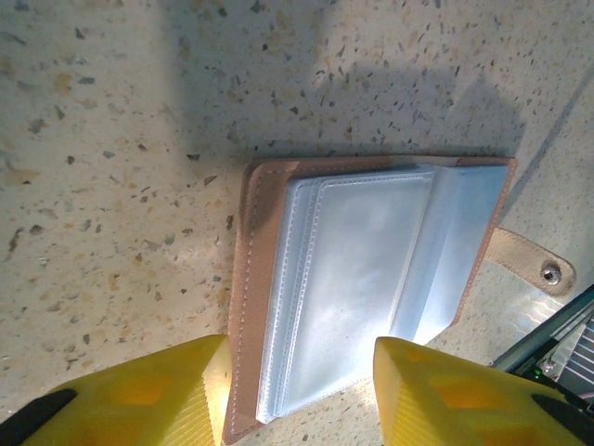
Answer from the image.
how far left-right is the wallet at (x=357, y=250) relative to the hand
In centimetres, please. right 1.8 cm
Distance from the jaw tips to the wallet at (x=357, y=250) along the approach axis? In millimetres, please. 37 mm
